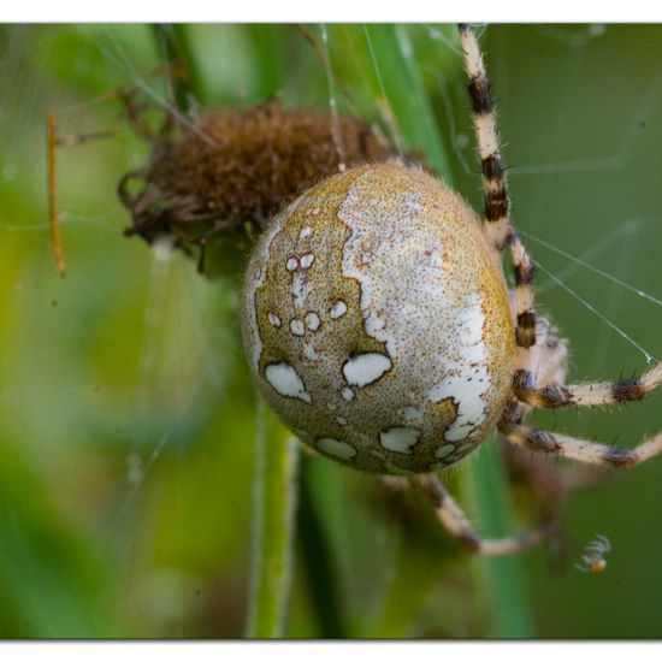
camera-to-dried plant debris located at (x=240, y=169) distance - 7.4 cm
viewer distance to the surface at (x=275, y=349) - 6.6 cm
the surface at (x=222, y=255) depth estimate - 7.6 cm
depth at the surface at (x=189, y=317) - 9.7 cm
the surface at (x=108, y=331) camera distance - 9.6 cm
